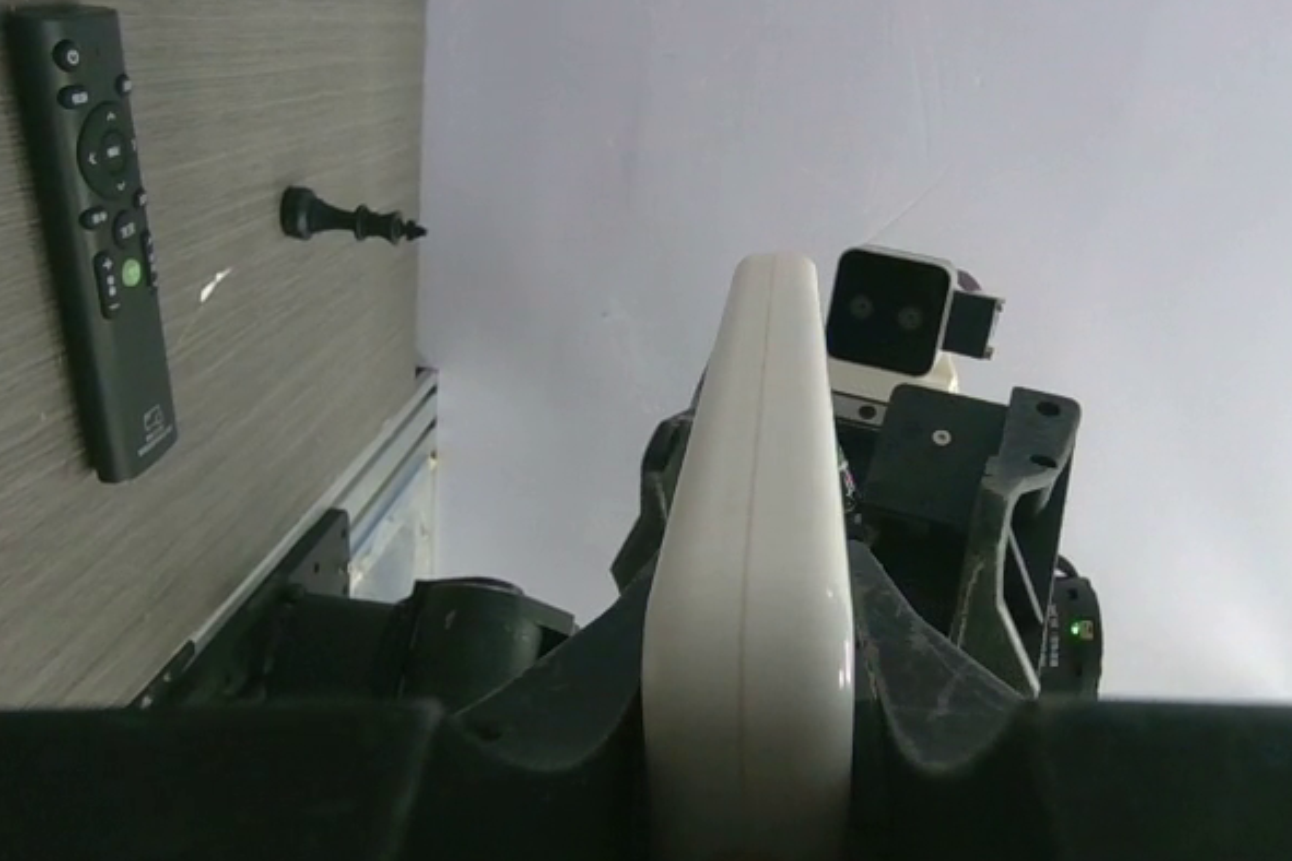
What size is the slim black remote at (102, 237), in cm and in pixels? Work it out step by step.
Physical size ~ 15.1 cm
Edges: (58, 7), (146, 467)
Size in the image = sqrt((146 - 58)**2 + (467 - 7)**2) = 468 px
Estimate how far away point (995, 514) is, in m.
0.21
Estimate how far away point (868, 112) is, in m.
0.68
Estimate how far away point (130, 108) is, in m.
0.30
